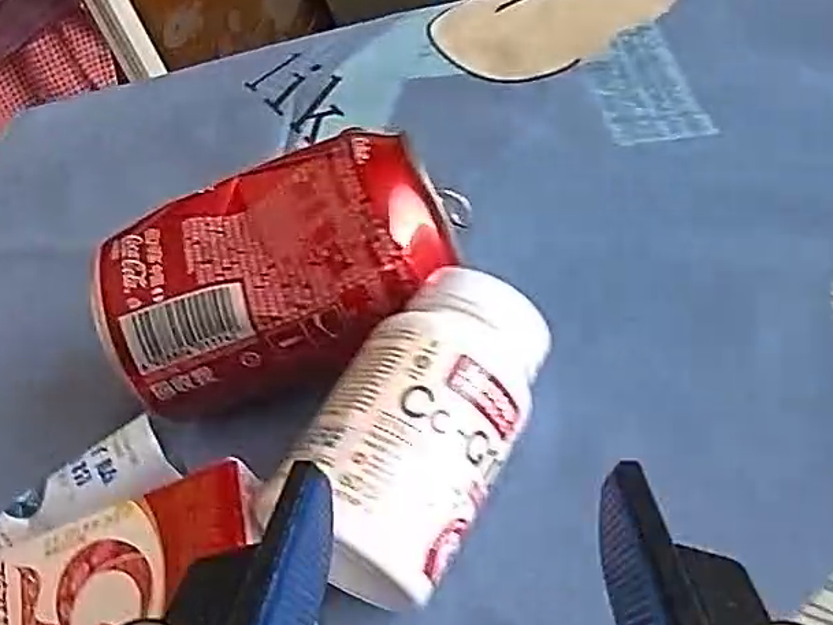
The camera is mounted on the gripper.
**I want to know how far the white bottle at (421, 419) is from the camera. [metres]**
Estimated at 0.194 metres.

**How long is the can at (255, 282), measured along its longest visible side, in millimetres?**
It's about 110 millimetres long.

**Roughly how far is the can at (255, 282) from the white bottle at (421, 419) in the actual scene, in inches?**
About 3.1 inches apart.

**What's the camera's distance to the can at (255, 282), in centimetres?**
24.4 centimetres or so.

